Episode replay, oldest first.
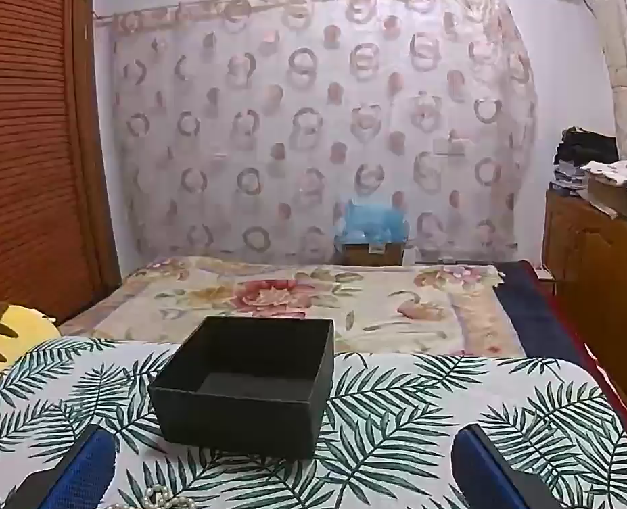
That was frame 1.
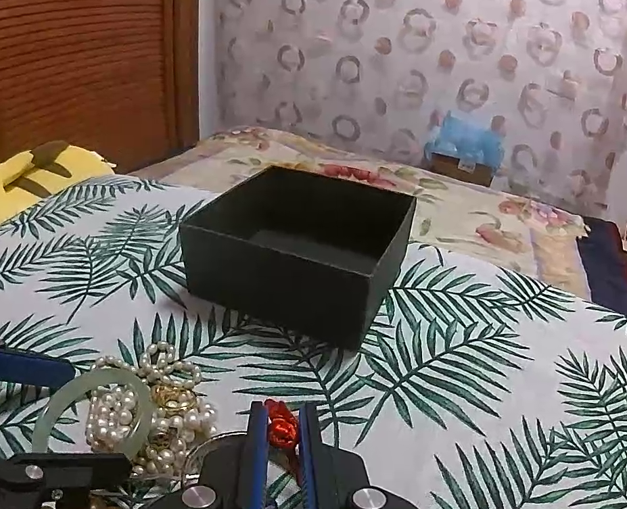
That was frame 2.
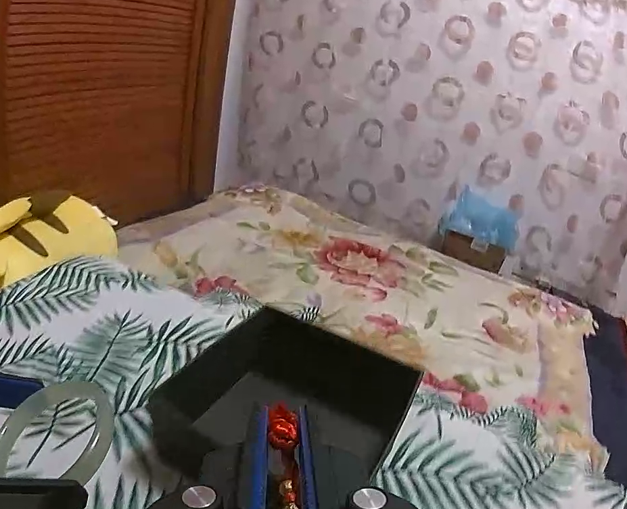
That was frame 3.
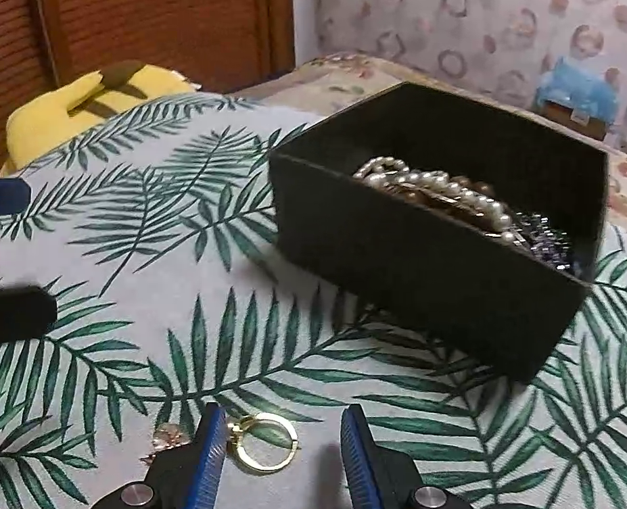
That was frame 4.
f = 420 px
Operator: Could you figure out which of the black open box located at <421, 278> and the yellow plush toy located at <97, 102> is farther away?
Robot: yellow plush toy
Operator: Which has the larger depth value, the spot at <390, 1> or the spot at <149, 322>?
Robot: spot at <390, 1>
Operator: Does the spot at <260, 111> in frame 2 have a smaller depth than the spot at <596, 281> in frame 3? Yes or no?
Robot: no
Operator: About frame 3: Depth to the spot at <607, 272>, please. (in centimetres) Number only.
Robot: 169.7
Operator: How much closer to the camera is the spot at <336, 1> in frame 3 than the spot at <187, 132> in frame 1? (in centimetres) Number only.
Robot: 29.7
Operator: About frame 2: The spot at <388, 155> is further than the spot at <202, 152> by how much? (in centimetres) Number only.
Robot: 83.8
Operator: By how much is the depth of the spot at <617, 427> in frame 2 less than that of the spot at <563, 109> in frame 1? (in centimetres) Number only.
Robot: 168.7
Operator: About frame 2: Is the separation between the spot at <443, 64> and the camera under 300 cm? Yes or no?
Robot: yes
